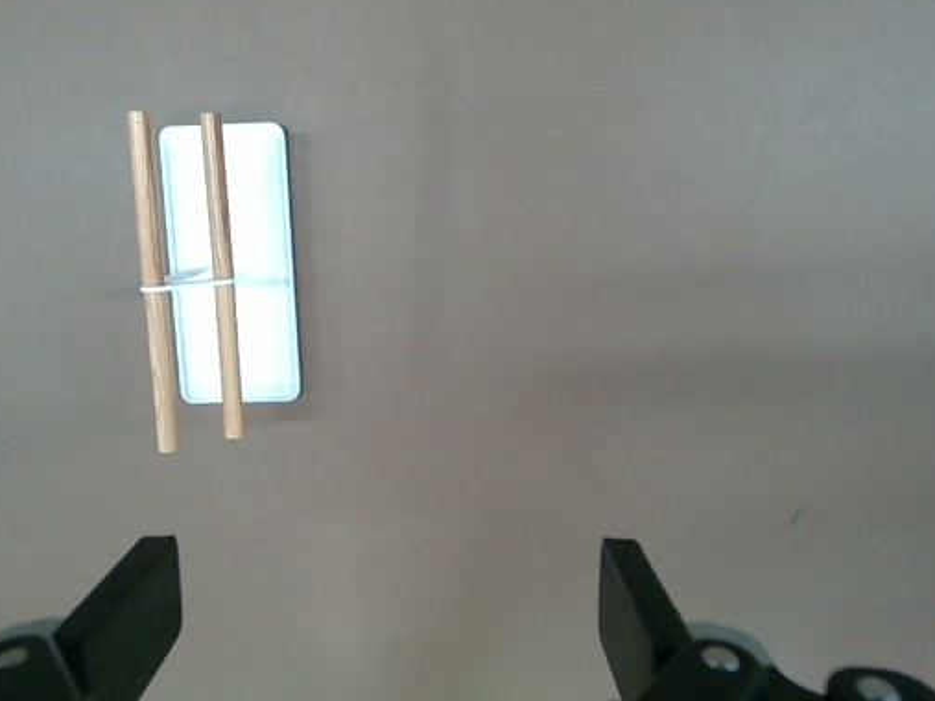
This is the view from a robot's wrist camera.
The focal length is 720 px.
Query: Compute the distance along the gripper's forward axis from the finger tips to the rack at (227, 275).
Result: around 36.3 cm
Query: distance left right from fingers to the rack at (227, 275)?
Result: 14.2 cm left
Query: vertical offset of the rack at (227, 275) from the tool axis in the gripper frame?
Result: 5.6 cm up
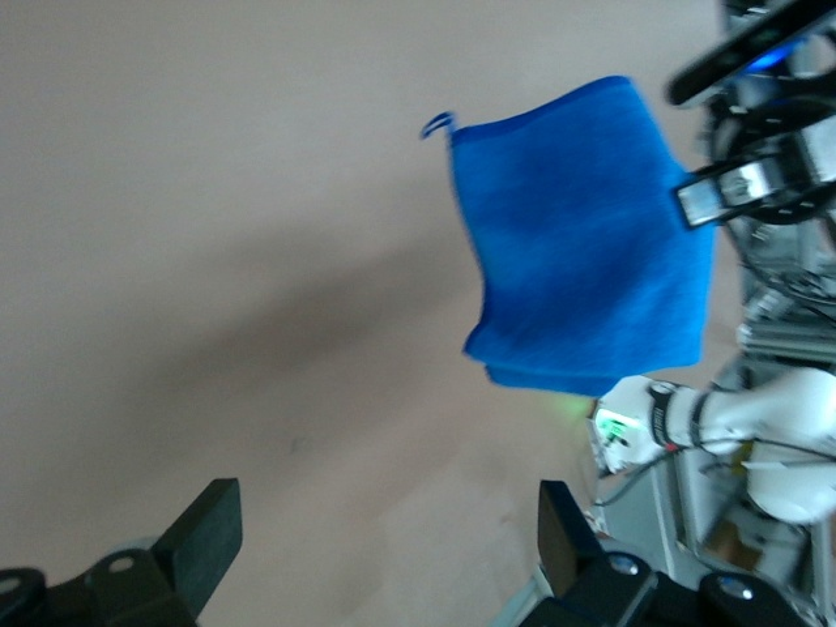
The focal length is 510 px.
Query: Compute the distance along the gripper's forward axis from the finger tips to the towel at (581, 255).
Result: around 16.9 cm
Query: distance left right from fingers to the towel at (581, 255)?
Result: 11.3 cm right
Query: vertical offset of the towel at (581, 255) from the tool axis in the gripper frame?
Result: 8.9 cm up
